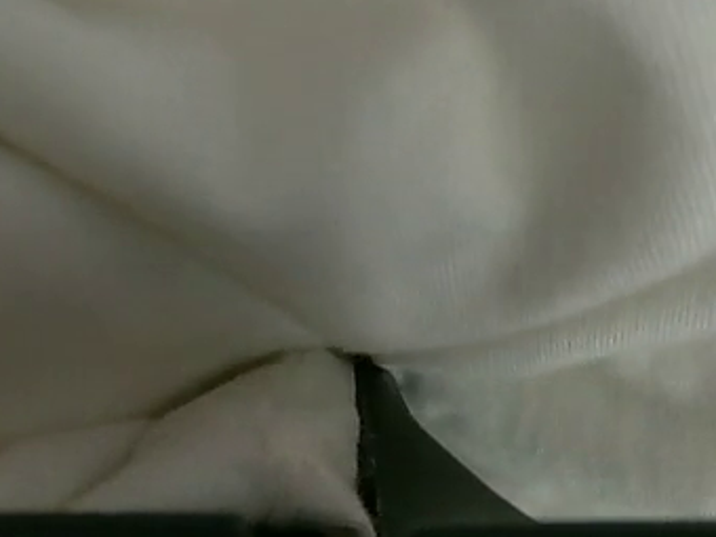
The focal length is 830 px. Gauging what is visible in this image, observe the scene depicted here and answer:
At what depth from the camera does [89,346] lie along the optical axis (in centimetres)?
11.6

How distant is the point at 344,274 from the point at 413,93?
26 mm

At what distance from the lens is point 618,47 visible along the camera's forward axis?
0.110m

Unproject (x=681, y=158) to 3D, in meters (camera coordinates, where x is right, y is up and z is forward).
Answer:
(0.044, 0.015, 0.112)

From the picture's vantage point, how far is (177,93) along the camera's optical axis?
0.105 metres

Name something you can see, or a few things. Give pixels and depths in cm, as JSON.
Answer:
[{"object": "white t-shirt", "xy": [310, 180], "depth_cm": 10.7}]

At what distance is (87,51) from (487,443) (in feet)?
0.272

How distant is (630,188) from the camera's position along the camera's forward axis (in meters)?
0.114

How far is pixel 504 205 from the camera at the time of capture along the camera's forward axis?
0.116 m

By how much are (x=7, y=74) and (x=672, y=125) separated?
8.7 centimetres

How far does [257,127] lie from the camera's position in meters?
0.106

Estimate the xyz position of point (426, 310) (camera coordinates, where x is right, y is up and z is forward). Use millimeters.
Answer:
(10, -6, 119)

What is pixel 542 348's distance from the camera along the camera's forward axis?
0.126 metres

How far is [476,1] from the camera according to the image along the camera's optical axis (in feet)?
0.366

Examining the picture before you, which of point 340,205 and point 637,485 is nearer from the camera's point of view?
point 340,205

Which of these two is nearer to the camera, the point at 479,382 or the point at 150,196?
the point at 150,196

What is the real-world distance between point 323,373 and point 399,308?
0.014 m
